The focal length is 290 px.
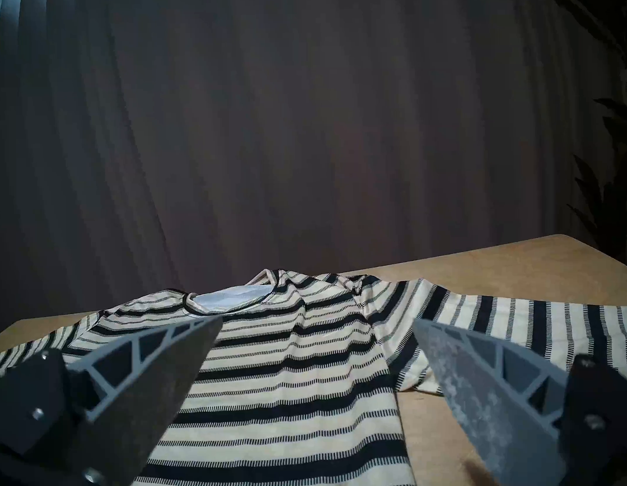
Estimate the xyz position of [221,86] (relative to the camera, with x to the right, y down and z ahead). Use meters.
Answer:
(-0.318, -0.537, 0.932)

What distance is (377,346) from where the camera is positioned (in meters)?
0.27

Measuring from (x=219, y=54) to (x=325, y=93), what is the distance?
38.7 cm

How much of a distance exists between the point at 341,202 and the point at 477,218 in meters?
0.50

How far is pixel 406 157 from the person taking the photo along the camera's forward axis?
3.133 ft

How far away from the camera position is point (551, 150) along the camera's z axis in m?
0.88

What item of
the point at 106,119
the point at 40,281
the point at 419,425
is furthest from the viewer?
the point at 40,281

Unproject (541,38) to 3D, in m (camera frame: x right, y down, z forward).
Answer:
(0.779, -0.698, 0.765)

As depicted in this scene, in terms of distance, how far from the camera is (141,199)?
1.05 m

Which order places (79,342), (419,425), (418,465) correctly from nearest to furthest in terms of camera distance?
(418,465) → (419,425) → (79,342)

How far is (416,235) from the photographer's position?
1.04 meters

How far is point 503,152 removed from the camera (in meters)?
0.91

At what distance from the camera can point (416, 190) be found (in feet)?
3.24

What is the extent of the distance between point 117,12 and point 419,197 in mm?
1323

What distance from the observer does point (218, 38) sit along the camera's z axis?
881 millimetres

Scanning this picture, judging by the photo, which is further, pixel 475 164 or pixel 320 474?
pixel 475 164

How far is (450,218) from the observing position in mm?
1006

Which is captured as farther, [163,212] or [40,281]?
[40,281]

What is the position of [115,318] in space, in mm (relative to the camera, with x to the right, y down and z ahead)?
(-344, 132, 461)

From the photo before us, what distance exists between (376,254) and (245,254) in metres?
0.51

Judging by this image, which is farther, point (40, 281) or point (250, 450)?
point (40, 281)

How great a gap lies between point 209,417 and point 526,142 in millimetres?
1167

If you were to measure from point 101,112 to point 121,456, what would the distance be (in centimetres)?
130.1
